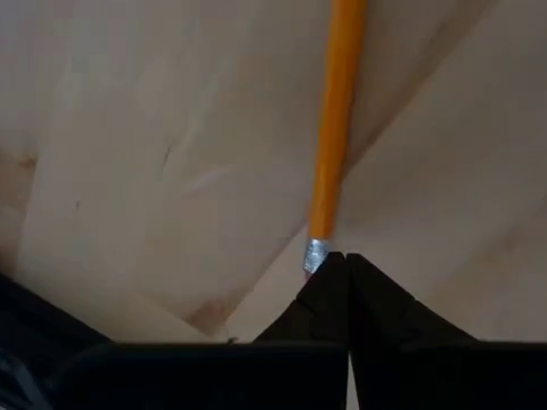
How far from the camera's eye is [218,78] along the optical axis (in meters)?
0.113

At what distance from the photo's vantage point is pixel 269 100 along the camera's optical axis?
11.2 cm

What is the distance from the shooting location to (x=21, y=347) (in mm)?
176

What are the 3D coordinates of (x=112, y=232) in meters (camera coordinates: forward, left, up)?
(0.155, 0.064, -0.011)

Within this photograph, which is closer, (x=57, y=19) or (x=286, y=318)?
(x=286, y=318)

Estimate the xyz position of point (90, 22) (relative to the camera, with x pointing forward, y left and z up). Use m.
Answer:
(0.116, 0.054, 0.054)

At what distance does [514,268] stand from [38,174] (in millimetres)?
177

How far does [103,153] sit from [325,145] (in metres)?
0.080

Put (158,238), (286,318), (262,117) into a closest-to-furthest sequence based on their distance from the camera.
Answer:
(286,318)
(262,117)
(158,238)

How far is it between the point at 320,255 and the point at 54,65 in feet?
0.353

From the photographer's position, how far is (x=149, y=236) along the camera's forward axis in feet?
0.496

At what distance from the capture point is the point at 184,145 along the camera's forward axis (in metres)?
0.127

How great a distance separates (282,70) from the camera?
0.350ft

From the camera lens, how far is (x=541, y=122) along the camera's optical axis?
0.306ft

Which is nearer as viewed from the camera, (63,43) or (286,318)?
(286,318)

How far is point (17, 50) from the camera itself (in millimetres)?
127

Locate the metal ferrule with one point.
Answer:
[315,256]

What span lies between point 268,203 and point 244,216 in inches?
0.44
